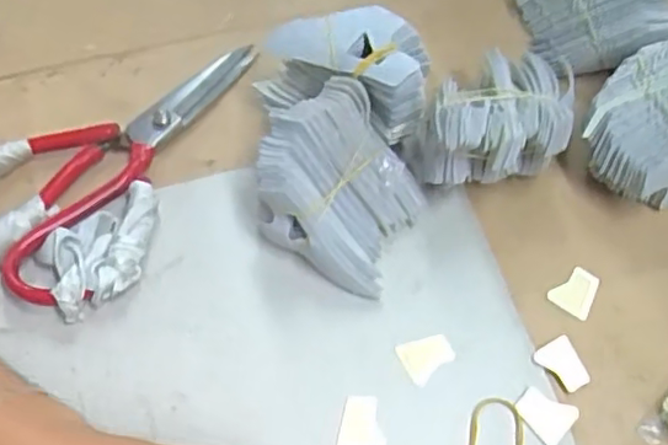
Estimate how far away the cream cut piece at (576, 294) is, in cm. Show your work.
Endpoints: (547, 291), (588, 315)
Physical size: about 2.7 cm
Size in the image = sqrt((588 - 547)^2 + (315 - 291)^2) = 48 px
Focal length: about 730 px
Distance from the camera = focal length * physical size / size in the image = 730 * 2.7 / 48 = 41.1 cm
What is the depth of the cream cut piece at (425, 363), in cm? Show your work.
Endpoints: (404, 369), (449, 341)
Physical size: about 2.8 cm
Size in the image = sqrt((449 - 404)^2 + (369 - 341)^2) = 53 px
Distance from the camera = focal length * physical size / size in the image = 730 * 2.8 / 53 = 38.6 cm
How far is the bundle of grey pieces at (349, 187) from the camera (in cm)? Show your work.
Endpoints: (347, 76), (347, 291)
Physical size: about 12.0 cm
Size in the image = 291 - 76 = 215 px
Distance from the camera = focal length * physical size / size in the image = 730 * 12.0 / 215 = 40.7 cm
